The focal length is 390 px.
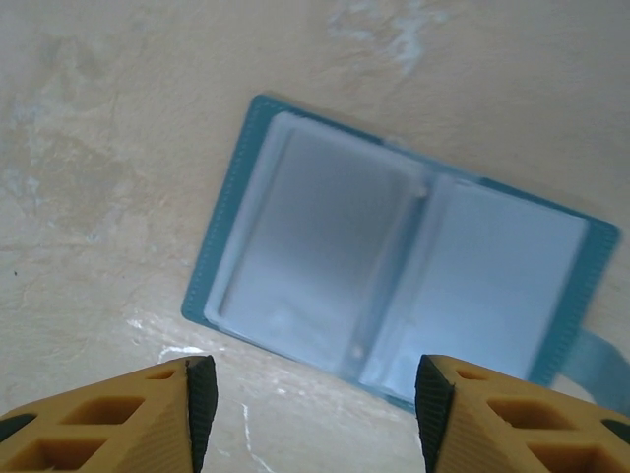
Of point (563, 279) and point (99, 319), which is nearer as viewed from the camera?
point (563, 279)

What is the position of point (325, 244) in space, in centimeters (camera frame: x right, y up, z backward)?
(0.5, -0.4, -16.1)

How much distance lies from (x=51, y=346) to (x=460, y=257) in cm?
19.5

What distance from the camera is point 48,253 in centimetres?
18.2

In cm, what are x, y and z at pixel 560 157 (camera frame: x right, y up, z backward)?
(10.4, 3.2, -16.2)

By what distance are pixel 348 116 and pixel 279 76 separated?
0.04 m

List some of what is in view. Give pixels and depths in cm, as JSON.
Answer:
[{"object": "card holder", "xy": [393, 281], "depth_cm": 16.3}]

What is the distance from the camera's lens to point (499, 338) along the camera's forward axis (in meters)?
0.16

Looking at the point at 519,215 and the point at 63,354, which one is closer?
the point at 519,215

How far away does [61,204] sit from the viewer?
180 millimetres

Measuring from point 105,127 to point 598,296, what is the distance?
0.23 meters

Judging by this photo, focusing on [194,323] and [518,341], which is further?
[194,323]

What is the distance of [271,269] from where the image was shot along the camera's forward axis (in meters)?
0.17

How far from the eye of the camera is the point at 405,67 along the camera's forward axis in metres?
0.16

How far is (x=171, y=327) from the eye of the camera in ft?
0.59

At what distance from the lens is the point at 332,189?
158mm

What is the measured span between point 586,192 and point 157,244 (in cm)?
18.9

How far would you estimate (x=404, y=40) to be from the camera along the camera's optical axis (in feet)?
0.53
